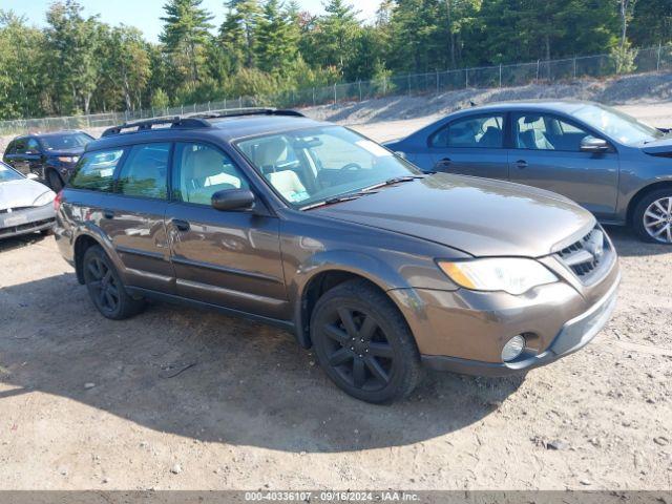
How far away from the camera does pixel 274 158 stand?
4352 millimetres

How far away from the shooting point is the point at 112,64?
71.8 m

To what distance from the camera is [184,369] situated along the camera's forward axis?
4.53 metres

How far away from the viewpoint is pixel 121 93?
7675 cm

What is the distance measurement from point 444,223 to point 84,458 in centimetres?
255

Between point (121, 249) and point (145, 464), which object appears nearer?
point (145, 464)

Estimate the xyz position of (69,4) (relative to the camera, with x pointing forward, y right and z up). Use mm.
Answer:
(66688, -30054, 27920)

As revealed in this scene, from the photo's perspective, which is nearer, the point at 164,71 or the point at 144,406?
the point at 144,406

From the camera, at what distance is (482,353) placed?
3.20m

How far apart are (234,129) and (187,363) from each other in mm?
1853

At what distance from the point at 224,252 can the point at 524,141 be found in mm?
4365

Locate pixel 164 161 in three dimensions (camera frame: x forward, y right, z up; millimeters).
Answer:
(4844, -1408, 745)

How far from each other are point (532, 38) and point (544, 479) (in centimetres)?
5005

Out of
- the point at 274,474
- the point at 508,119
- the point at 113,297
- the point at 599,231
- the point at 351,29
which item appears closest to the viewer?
the point at 274,474

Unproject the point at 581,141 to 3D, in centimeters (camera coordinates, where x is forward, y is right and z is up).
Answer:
(665, 276, 125)

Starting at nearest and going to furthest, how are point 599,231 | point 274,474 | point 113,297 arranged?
point 274,474, point 599,231, point 113,297

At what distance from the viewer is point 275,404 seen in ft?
12.7

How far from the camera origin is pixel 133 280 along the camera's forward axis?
5246mm

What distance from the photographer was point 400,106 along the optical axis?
44.3 meters

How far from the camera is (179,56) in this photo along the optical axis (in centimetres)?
7325

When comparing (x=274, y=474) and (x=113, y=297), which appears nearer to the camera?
(x=274, y=474)

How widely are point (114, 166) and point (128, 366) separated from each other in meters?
1.88

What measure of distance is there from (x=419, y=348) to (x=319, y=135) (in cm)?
214
